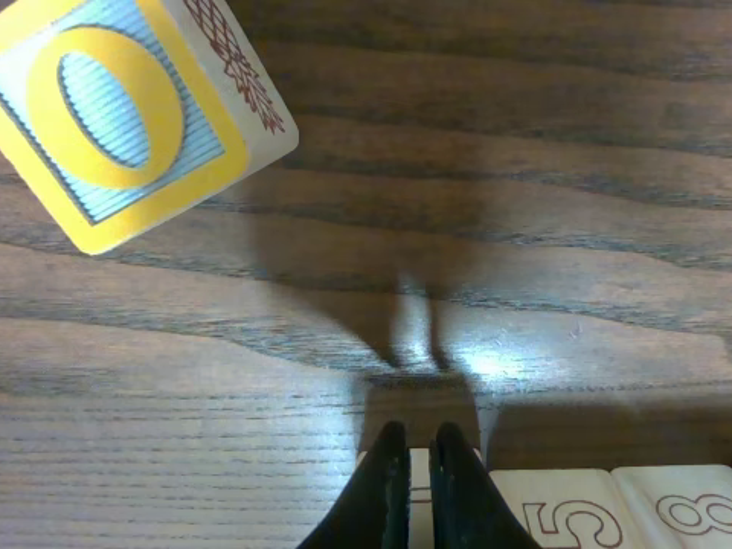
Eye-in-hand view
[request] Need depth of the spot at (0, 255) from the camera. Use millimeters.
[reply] 109 mm from the camera.
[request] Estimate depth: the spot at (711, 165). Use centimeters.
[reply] Maybe 8.9 cm.
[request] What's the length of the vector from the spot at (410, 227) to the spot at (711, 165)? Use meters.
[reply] Around 0.060 m, point to point.
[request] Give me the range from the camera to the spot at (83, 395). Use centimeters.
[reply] Depth: 12.0 cm.
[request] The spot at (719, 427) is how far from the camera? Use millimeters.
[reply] The camera is 108 mm from the spot at (719, 427).
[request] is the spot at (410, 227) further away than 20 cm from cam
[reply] no
